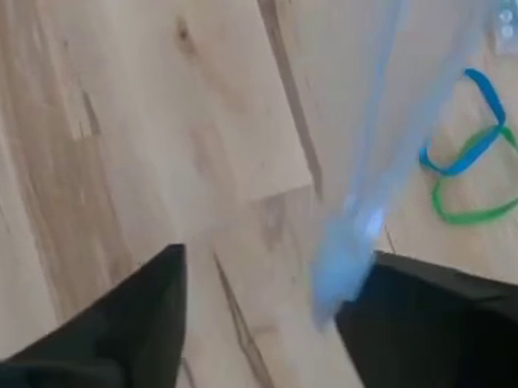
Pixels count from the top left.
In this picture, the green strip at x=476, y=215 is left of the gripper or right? right
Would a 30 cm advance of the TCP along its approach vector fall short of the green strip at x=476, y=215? no
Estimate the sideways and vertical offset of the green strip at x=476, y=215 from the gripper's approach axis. right by 14.9 cm, then down by 6.4 cm
